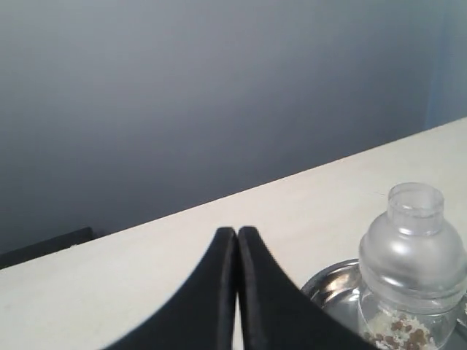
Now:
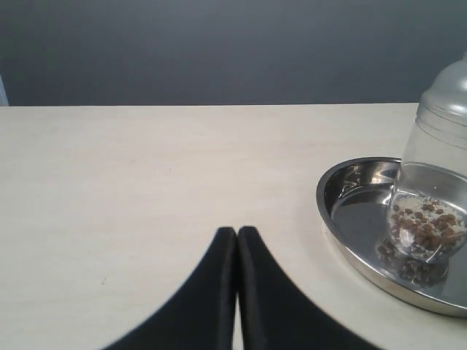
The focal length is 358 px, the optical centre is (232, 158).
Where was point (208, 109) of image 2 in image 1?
[162, 222]
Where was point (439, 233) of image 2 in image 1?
out of view
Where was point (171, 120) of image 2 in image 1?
[127, 251]
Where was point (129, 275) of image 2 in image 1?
out of view
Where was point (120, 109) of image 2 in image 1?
[70, 251]
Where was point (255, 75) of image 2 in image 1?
[203, 148]
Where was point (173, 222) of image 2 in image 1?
out of view
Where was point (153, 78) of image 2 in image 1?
[101, 180]
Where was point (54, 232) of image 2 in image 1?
out of view
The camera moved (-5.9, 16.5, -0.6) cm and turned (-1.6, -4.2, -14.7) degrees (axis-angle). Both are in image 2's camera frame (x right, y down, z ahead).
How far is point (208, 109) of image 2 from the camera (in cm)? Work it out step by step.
In image 1: (162, 222)
Lens distortion: small
Corrected for the turn = (162, 222) rotated by (1.6, 4.2, 14.7) degrees = (176, 195)
Parallax in y = 195 − 109 = 86 px
Pixels from centre = 195 − 158 = 37 px
Depth = (focal length × move down − pixels from centre × move ahead) / parallax = (358 × 16.5 − 37 × (-0.6)) / 86 = (5907 − (-22.2)) / 86 = 5929.2 / 86 = 68.9 cm
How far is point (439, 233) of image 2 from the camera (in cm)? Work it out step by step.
In image 1: out of view, so can't triangulate
Depth by eye ≈ 35.0 cm
